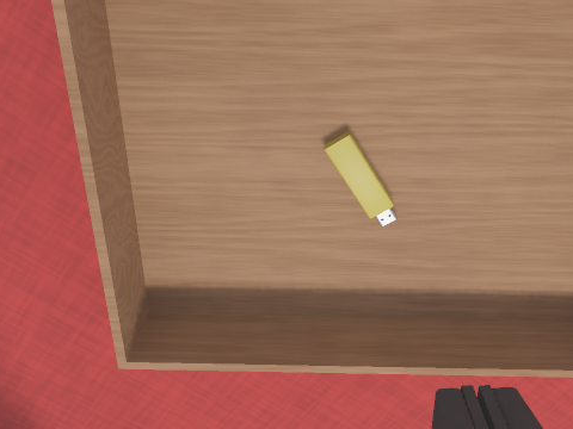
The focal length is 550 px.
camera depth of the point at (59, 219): 10.2 inches.
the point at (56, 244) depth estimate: 10.5 inches.
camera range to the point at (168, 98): 9.0 inches.
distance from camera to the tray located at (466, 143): 9.0 inches.
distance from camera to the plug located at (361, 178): 9.1 inches.
